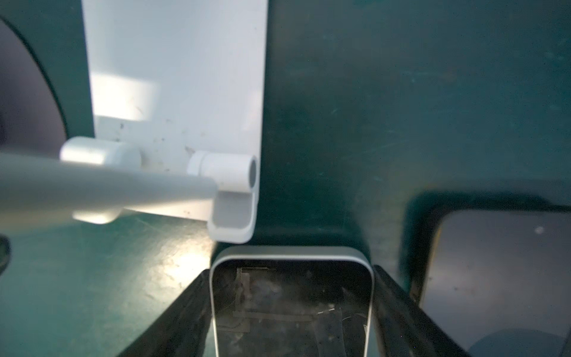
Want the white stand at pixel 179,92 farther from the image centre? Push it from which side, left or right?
right

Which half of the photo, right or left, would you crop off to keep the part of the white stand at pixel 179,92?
right

